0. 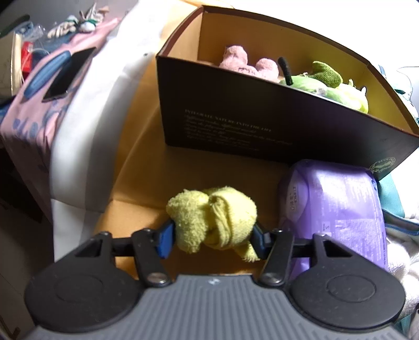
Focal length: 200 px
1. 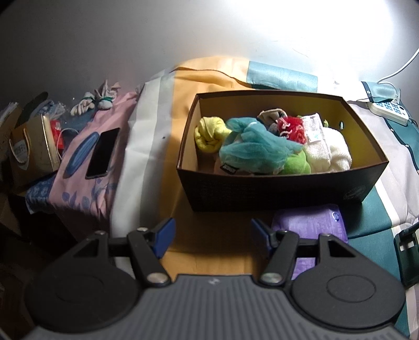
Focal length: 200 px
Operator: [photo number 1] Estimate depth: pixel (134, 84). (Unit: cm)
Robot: 63.2 cm
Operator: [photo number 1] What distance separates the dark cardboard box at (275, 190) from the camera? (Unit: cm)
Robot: 24.3 cm
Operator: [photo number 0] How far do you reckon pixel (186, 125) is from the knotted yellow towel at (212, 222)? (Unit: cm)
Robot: 9.9 cm
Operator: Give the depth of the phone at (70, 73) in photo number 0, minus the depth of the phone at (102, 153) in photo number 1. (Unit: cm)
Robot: -18.2 cm
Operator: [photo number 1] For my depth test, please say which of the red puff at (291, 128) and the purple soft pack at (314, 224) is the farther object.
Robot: the red puff
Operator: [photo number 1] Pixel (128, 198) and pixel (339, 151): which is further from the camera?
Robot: pixel (128, 198)
